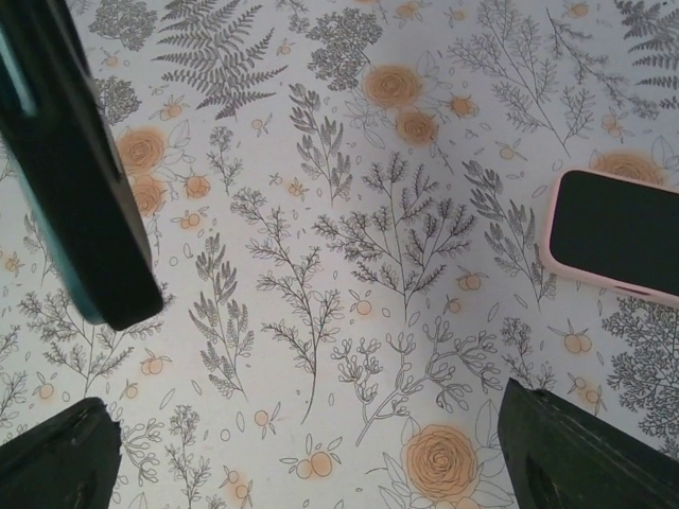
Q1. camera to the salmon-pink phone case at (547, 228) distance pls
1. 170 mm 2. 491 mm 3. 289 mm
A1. 3

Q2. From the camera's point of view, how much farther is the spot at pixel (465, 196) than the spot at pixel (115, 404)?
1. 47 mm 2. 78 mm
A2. 1

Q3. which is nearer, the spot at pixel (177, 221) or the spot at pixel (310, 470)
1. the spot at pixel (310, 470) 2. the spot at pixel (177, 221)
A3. 1

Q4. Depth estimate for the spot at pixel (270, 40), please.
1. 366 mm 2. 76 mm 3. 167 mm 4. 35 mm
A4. 1

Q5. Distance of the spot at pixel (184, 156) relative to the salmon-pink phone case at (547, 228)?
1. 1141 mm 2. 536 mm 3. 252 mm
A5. 3

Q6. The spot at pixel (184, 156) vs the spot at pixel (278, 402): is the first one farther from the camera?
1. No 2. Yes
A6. 2

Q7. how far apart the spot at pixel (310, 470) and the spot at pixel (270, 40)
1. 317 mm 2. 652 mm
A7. 1

